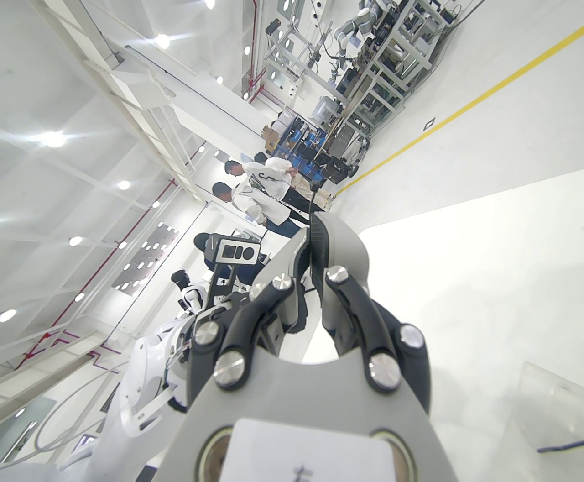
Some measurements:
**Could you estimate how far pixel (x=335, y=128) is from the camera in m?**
approximately 4.15 metres

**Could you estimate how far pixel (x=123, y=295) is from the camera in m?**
approximately 5.67 metres

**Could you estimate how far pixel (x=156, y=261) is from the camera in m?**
approximately 6.03 metres

